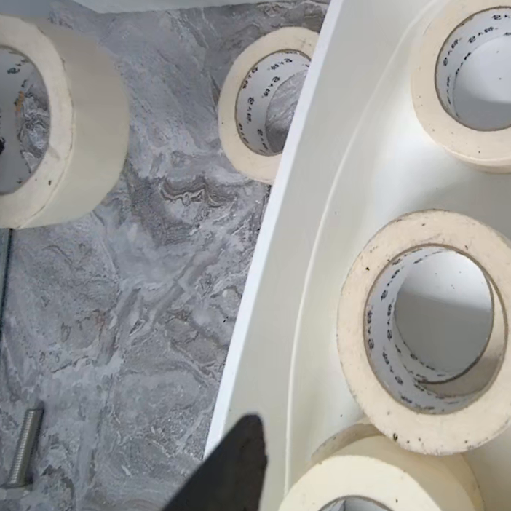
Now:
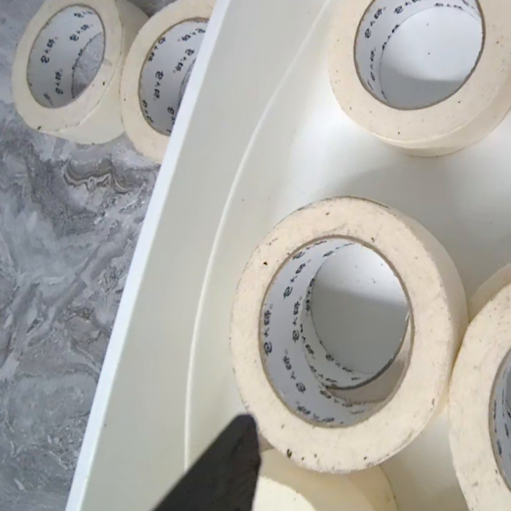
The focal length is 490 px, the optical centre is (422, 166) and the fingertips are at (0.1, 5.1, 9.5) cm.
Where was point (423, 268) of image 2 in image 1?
out of view
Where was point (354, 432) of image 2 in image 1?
[455, 418]
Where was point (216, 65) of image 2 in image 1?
[319, 94]
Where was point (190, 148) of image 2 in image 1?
[297, 167]
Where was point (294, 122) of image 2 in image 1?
[377, 143]
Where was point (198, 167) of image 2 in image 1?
[302, 183]
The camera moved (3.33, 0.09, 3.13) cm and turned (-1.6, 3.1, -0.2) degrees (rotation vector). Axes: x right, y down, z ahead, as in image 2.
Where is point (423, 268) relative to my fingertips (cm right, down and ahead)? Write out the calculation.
Same point in image 1: out of view, so can't triangulate
Estimated depth ≈ 22.3 cm
Right of the camera ≈ 0.0 cm
Down from the camera ≈ 4.3 cm
From the fingertips = (right, down, depth) - fingertips = (0.0, 4.3, 22.3) - (0.1, 5.1, 9.5) = (-0.1, -0.8, 12.8) cm
Between the fingers? no
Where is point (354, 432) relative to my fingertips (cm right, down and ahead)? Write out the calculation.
Same point in image 1: (455, 418)
Lens distortion: small
With the camera's turn undone = (455, 418) rotated by (1.6, -3.1, 0.2) degrees = (427, 400)
Shift in x = 427 - 354 = 73 px
Pixels from centre = 427 - 422 = 5 px
Depth = (focal length × move right - pixels from centre × move ahead) / shift = (490 × 3.33 - 5 × 3.13) / 73 = (1631.7 - 15.65) / 73 = 1616.05 / 73 = 22.1 cm
Right of the camera ≈ -3.0 cm
Down from the camera ≈ 11.2 cm
From the fingertips = (right, down, depth) - fingertips = (-3.0, 11.2, 22.1) - (0.1, 5.1, 9.5) = (-3.1, 6.1, 12.6) cm
Between the fingers? no
